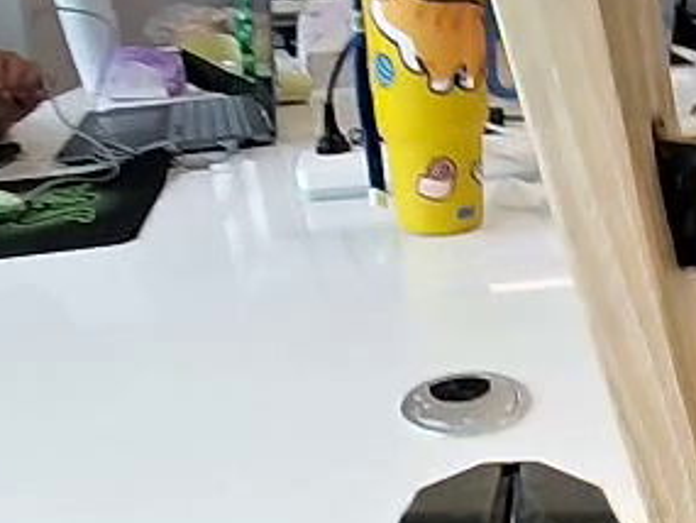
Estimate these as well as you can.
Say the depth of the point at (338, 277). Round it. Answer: The depth is 51 centimeters.
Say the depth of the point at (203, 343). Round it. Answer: The depth is 43 centimeters.
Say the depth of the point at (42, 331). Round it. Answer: The depth is 48 centimeters.
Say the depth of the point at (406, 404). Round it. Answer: The depth is 33 centimeters.
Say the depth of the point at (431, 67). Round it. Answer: The depth is 54 centimeters.
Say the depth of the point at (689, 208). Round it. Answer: The depth is 13 centimeters.
